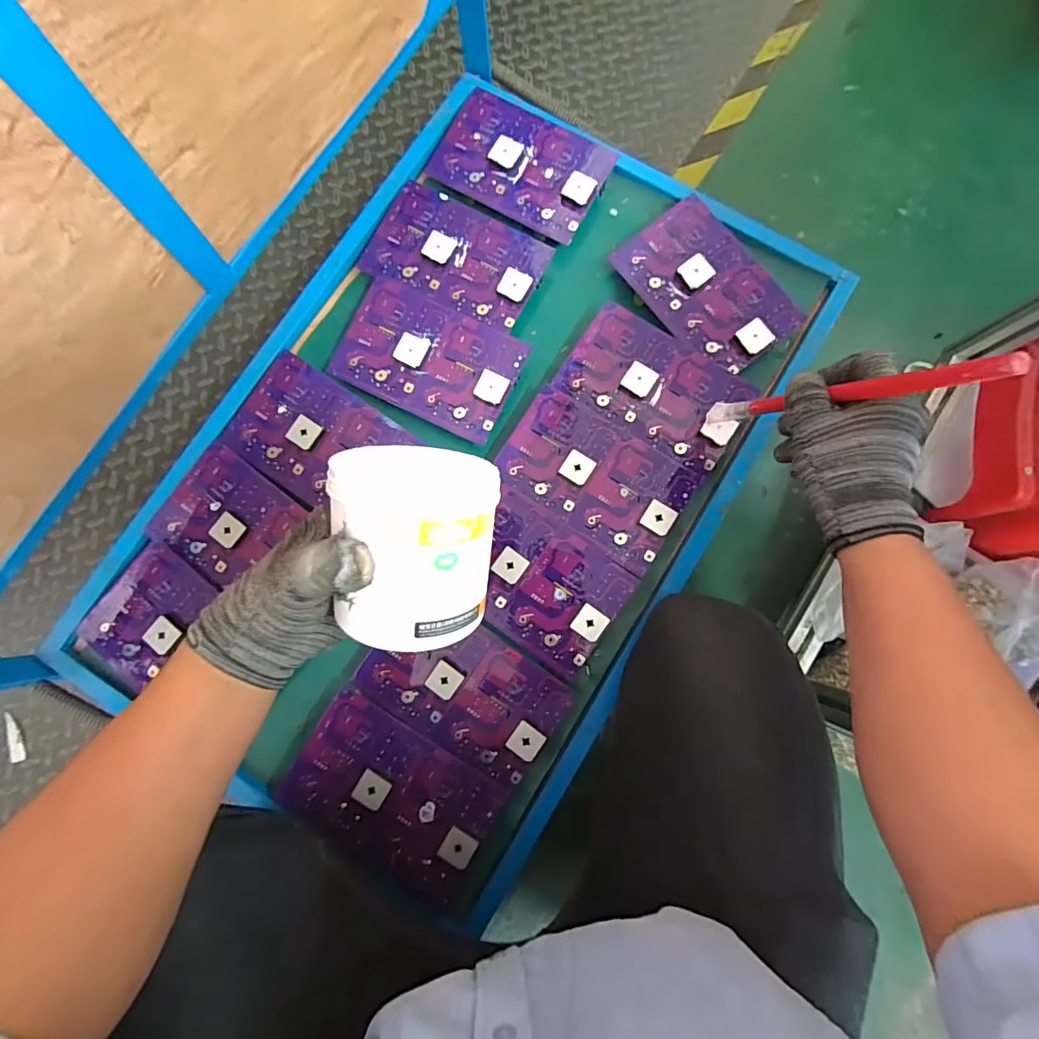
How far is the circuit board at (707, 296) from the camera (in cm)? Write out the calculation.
Endpoints: (649, 224), (765, 353)
True size ~ 19.5 cm
Size in pixels = sqrt((765 - 649)**2 + (353 - 224)**2) = 173 px
Focal length ~ 480 px
Distance from the camera = focal length * true size / size in pixels = 480 * 19.5 / 173 = 54.1 cm
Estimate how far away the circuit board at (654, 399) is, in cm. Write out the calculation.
Endpoints: (580, 338), (733, 434)
True size ~ 19.7 cm
Size in pixels = sqrt((733 - 580)**2 + (434 - 338)**2) = 181 px
Distance from the camera = focal length * true size / size in pixels = 480 * 19.7 / 181 = 52.2 cm
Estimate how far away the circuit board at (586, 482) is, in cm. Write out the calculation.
Endpoints: (512, 432), (672, 529)
True size ~ 19.9 cm
Size in pixels = sqrt((672 - 512)**2 + (529 - 432)**2) = 187 px
Distance from the camera = focal length * true size / size in pixels = 480 * 19.9 / 187 = 51.1 cm
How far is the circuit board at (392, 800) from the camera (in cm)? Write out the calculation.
Endpoints: (304, 744), (477, 853)
True size ~ 19.8 cm
Size in pixels = sqrt((477 - 304)**2 + (853 - 744)**2) = 204 px
Distance from the camera = focal length * true size / size in pixels = 480 * 19.8 / 204 = 46.6 cm
